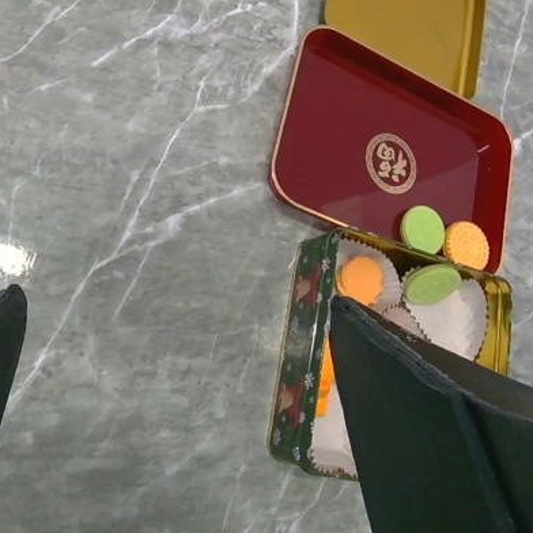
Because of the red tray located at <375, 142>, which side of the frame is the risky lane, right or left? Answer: Right.
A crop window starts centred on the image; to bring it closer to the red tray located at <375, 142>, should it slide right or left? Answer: Right.
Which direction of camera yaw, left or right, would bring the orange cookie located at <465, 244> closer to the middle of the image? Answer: Right.
